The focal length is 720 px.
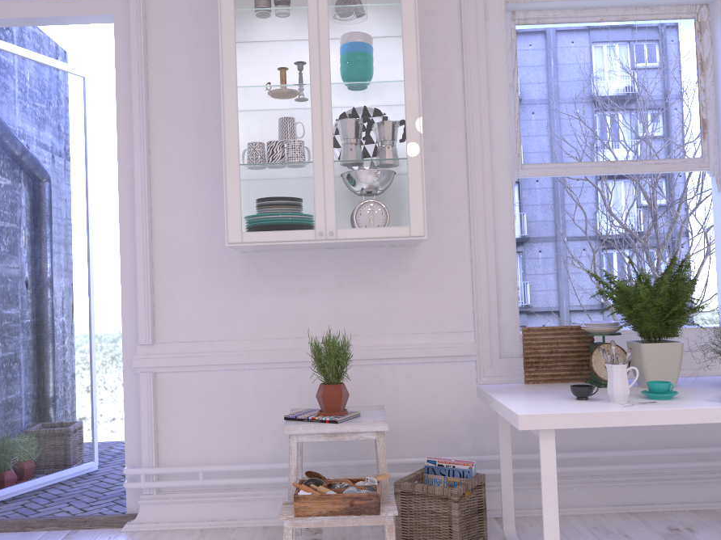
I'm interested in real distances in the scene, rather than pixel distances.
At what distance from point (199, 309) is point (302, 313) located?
47 centimetres

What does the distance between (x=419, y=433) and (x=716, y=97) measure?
2.16 metres

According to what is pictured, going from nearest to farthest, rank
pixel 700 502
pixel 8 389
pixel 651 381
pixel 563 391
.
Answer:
pixel 651 381 < pixel 563 391 < pixel 700 502 < pixel 8 389

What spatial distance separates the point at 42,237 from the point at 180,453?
1.57 metres

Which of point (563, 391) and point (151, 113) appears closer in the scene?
point (563, 391)

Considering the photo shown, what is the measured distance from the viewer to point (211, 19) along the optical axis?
10.9ft

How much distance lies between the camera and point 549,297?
6.68m

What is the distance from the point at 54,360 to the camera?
402cm

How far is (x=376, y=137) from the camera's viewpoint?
2932mm

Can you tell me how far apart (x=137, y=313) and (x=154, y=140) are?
0.81 metres

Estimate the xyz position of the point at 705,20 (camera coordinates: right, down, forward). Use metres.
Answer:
(1.67, -1.21, 3.52)

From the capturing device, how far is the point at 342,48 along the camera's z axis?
294 cm

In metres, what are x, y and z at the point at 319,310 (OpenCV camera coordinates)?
(-0.19, 0.19, 3.30)

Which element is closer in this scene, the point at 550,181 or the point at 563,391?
the point at 563,391

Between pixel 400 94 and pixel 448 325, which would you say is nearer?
pixel 400 94

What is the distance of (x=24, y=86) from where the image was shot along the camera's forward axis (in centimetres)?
392

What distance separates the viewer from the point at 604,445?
3307 mm

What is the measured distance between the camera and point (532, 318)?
21.9 ft

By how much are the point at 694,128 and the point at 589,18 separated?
739 mm

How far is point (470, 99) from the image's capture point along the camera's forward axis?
3.34 m

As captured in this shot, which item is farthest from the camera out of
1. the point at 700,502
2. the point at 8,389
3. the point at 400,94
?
the point at 8,389

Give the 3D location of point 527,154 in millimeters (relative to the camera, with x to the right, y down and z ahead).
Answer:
(808, -559, 3494)

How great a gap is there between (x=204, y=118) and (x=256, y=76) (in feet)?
1.64
